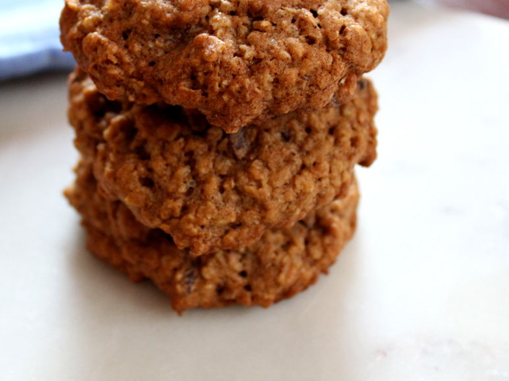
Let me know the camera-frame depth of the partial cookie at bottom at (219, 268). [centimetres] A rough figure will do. ~26 centimetres.
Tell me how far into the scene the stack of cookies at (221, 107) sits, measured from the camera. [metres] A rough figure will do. ~0.23 metres.
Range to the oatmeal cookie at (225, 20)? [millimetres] ~236 millimetres.
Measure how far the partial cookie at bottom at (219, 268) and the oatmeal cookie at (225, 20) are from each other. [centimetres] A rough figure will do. ~6 centimetres.
